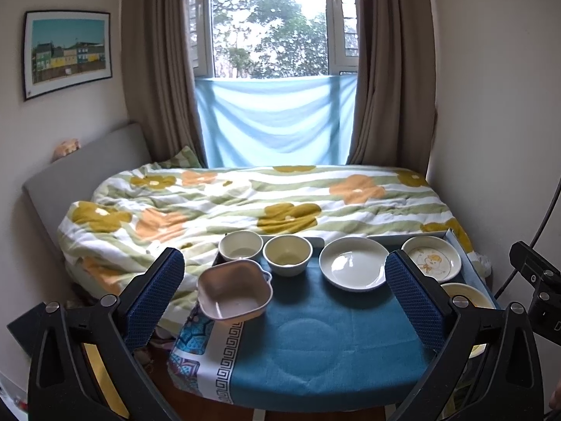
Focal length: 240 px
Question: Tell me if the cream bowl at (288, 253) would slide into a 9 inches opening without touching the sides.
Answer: yes

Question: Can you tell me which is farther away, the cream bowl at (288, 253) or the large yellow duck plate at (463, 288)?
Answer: the cream bowl

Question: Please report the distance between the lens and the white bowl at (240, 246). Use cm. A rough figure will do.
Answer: 61 centimeters

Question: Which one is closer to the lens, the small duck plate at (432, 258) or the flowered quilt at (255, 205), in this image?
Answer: the small duck plate

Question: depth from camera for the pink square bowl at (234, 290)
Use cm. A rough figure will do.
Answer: 50 centimeters

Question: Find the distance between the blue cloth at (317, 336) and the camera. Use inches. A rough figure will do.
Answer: 15 inches

